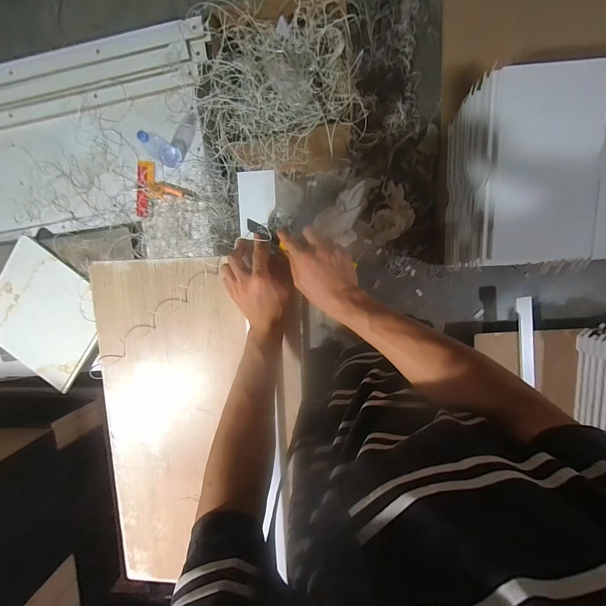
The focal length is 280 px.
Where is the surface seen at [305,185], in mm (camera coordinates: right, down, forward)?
(10, -544, 1314)

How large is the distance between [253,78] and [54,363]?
4.385 feet

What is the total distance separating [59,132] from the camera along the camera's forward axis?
3.472 feet

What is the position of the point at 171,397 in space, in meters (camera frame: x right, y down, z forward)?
(-0.256, 0.183, 0.553)

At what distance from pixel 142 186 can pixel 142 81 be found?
1.134 ft

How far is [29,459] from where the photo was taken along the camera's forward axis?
3.649ft

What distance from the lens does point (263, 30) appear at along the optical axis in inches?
36.55

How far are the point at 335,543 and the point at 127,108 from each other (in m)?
1.359

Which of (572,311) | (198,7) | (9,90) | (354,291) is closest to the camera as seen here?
(354,291)

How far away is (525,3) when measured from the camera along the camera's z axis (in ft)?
3.507

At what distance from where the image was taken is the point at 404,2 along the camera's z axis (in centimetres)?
113.3

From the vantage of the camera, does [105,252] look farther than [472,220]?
Yes

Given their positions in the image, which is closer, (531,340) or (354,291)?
(354,291)

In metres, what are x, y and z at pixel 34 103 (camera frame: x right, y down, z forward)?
(-0.967, -0.718, 1.027)

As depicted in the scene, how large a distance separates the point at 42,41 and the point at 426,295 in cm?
203.9

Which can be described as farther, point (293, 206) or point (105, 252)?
point (293, 206)

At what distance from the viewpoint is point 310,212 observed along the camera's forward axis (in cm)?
135.5

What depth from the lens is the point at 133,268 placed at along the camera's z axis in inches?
20.38

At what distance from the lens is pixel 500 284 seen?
1.266 m

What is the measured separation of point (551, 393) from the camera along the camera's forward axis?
1.237 m

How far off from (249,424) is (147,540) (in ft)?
1.558

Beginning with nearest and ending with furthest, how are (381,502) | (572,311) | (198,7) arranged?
(381,502)
(198,7)
(572,311)

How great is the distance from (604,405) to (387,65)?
5.191 ft
